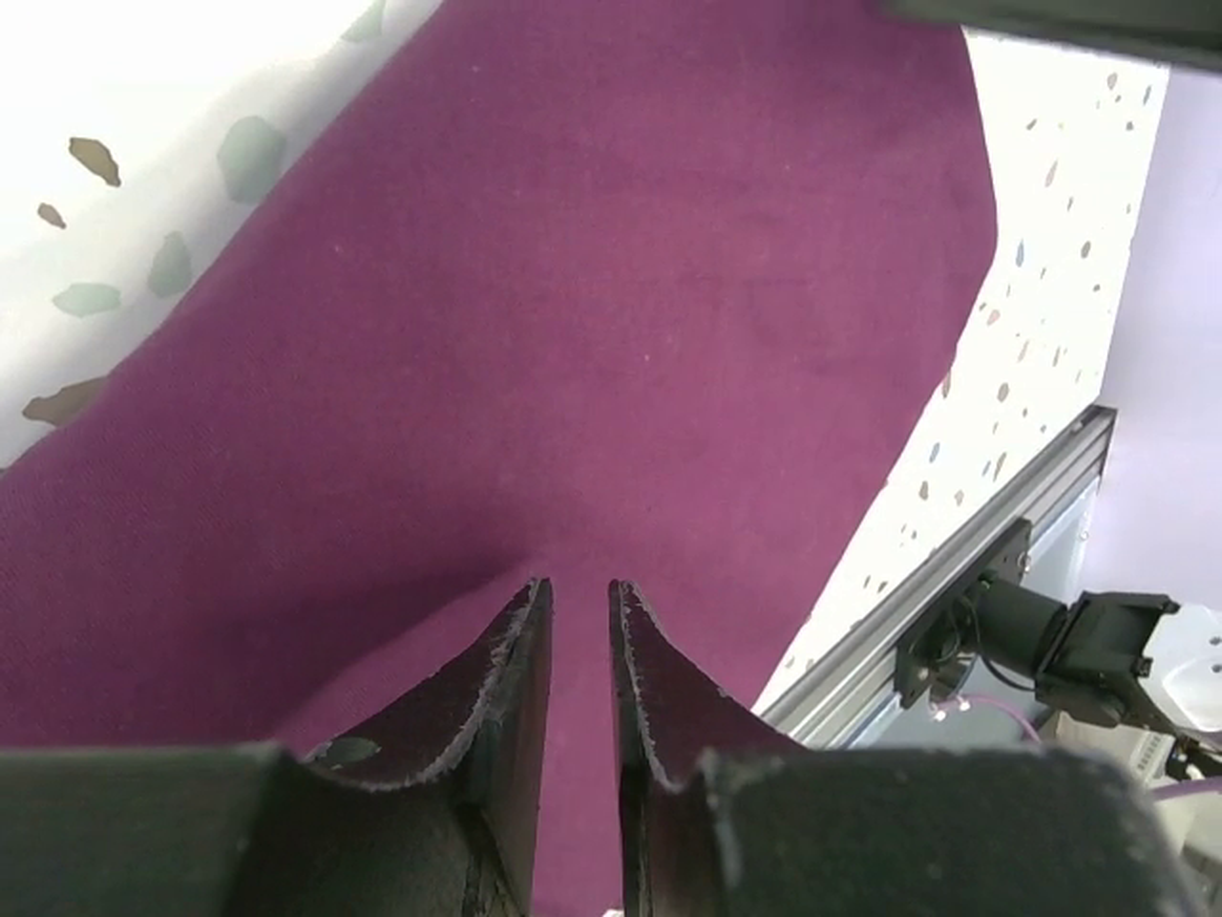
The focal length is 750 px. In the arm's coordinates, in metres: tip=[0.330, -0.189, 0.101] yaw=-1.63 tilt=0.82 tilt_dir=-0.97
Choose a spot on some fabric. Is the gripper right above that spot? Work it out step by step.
Fabric: pixel (600, 304)
Spot straight below the gripper: (515, 544)
Gap right in the image ≈ 0.024 m
Gap up in the image ≈ 0.050 m
Image right, in the arm's axes = (cos(yaw), sin(yaw)) = (cos(-1.63), sin(-1.63)) = (-0.059, -0.998)
Image up, in the arm's axes = (-sin(yaw), cos(yaw)) = (0.998, -0.059)
Move = gap right × image right + gap up × image up = 0.024 × (-0.059, -0.998) + 0.050 × (0.998, -0.059) = (0.048, -0.027) m
New position = tip + move = (0.330, -0.189) + (0.048, -0.027) = (0.378, -0.216) m
Distance to move = √(0.048² + (-0.027)²) = 0.055 m
Lined up (within 0.02 m)? 0.055 ≥ 0.02, so no
